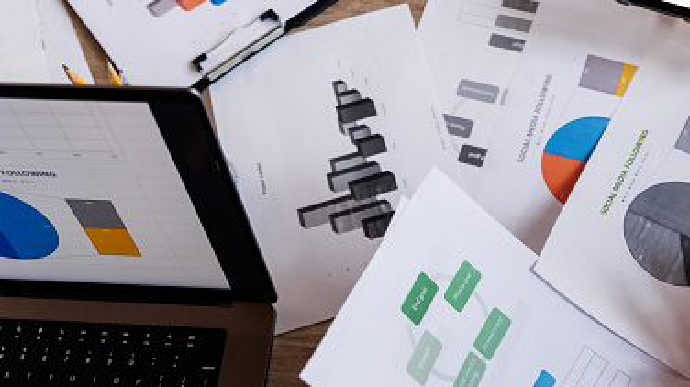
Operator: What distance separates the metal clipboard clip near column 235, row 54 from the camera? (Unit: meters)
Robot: The metal clipboard clip near column 235, row 54 sits 1.21 metres from the camera.
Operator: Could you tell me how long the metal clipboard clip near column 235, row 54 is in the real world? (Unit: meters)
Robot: The real-world length of the metal clipboard clip near column 235, row 54 comes to approximately 0.10 metres.
